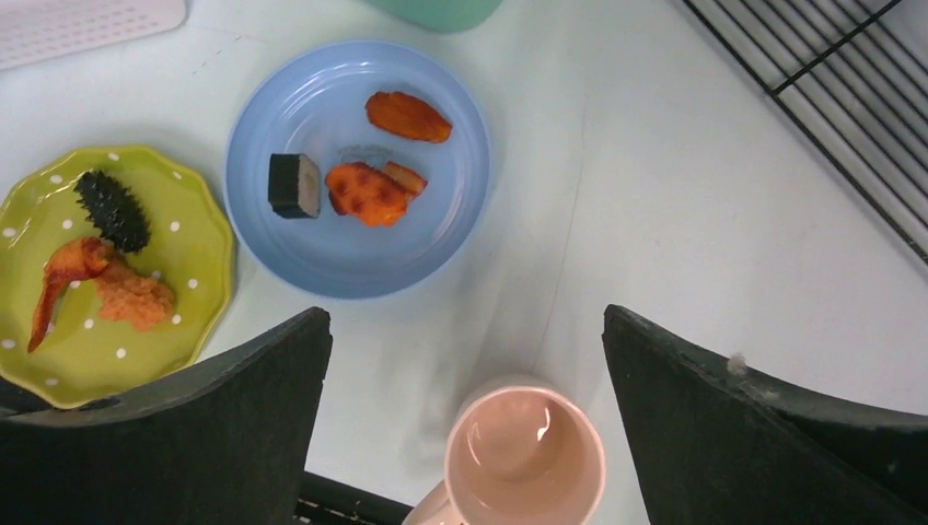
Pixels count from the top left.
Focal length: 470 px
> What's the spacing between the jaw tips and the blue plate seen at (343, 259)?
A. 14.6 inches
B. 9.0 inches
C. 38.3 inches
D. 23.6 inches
B. 9.0 inches
